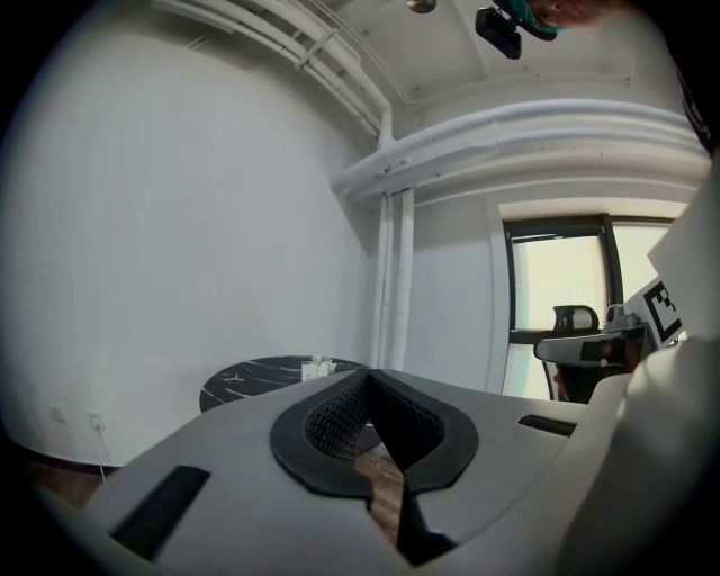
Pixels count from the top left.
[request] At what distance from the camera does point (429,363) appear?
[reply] approximately 41.6 inches
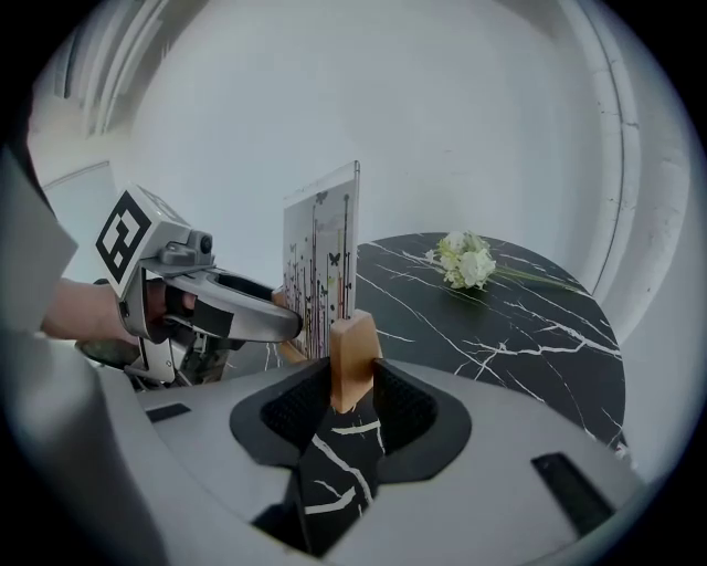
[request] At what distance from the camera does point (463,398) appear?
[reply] approximately 2.0 inches
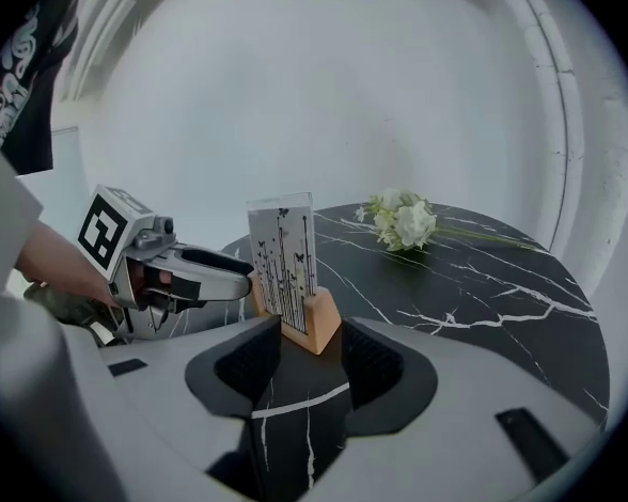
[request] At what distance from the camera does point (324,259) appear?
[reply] approximately 11.4 inches
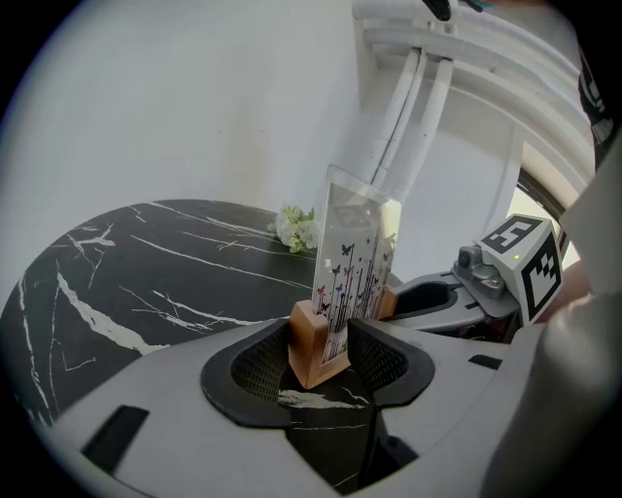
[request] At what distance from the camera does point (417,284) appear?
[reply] approximately 5.5 inches
